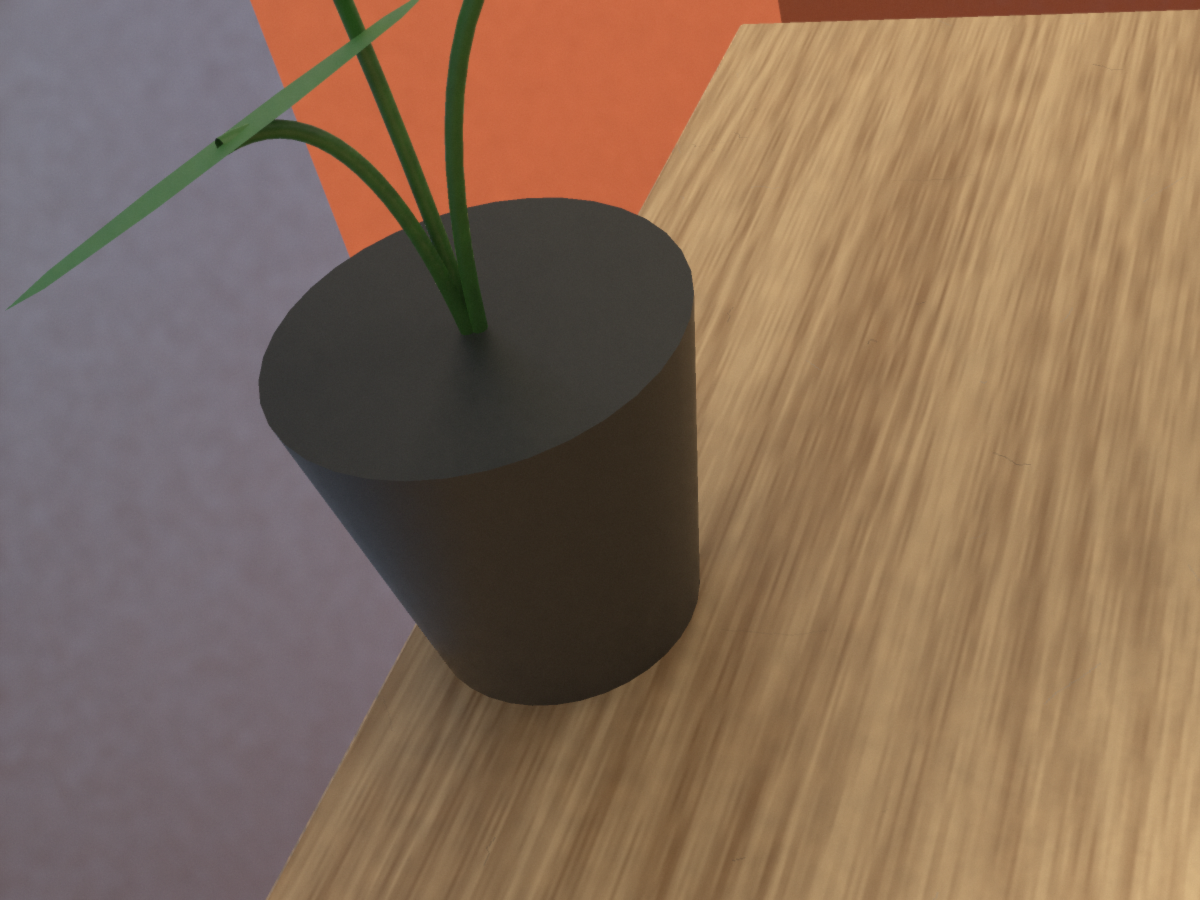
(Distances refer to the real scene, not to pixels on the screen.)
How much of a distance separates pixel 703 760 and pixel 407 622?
1.883 feet

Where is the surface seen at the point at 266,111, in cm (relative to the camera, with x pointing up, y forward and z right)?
(6.9, 33.4, -6.8)

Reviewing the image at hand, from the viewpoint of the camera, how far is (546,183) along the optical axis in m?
2.077

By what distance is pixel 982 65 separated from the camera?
0.623 metres

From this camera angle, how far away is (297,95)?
1.065 ft

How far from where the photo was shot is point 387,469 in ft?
1.200

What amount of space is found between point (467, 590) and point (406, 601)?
3.0 cm

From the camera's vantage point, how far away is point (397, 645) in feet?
3.142

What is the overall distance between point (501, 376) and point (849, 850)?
0.446 ft

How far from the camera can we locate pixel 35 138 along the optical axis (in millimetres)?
660

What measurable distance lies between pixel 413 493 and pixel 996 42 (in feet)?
1.215

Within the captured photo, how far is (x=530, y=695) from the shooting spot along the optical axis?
0.431 metres

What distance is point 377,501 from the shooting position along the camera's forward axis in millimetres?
372

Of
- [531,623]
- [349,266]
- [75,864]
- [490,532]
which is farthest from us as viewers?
[75,864]

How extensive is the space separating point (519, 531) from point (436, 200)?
1772mm

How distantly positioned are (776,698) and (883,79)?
0.990 feet

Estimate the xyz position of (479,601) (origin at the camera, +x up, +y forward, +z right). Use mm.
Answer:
(-36, 397, -29)

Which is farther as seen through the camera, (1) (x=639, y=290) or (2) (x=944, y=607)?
(2) (x=944, y=607)

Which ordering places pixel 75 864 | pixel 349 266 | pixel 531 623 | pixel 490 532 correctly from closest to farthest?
pixel 490 532
pixel 531 623
pixel 349 266
pixel 75 864

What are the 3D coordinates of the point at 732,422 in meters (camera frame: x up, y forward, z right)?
(0.008, 0.503, 0.040)

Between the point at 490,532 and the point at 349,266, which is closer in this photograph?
the point at 490,532

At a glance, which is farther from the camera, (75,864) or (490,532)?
(75,864)

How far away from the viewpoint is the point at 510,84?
7.523 feet
